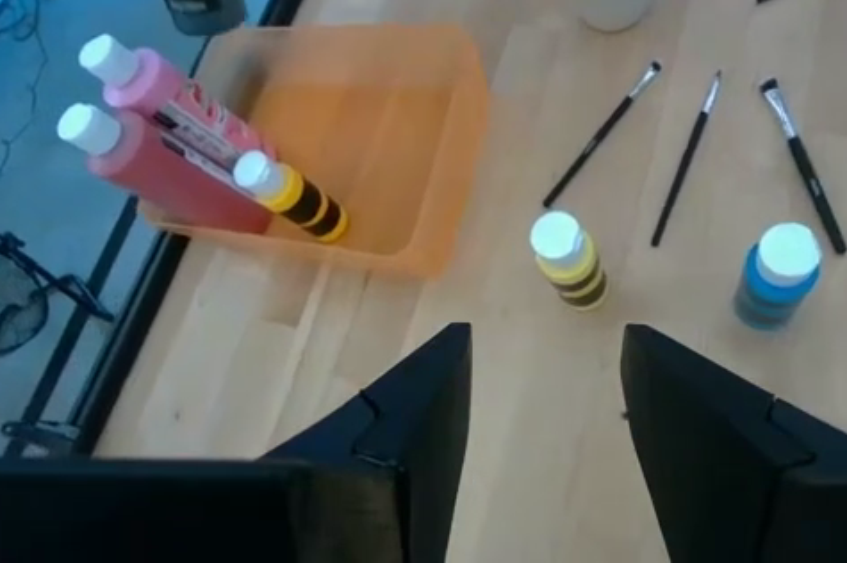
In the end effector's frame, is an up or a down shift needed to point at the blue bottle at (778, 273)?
In the tool frame, pointing straight at the blue bottle at (778, 273) requires the gripper to move down.
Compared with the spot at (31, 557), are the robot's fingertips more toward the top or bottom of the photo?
The robot's fingertips are closer to the top edge than the spot at (31, 557).
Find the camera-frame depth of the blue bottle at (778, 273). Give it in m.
The estimated depth of the blue bottle at (778, 273) from the camera is 0.267 m.
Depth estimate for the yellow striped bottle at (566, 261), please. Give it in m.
The yellow striped bottle at (566, 261) is at a depth of 0.307 m.
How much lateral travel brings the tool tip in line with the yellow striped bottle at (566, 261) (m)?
The sideways correction needed to align the end effector with the yellow striped bottle at (566, 261) is 0.028 m right.
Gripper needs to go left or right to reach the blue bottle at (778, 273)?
The blue bottle at (778, 273) lies to the gripper's right.
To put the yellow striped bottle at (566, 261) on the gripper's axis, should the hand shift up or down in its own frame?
In the gripper's own frame, pointing straight at the yellow striped bottle at (566, 261) requires the gripper to move down.
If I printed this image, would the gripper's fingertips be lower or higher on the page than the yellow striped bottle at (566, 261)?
In the image, the gripper's fingertips appear lower than the yellow striped bottle at (566, 261).
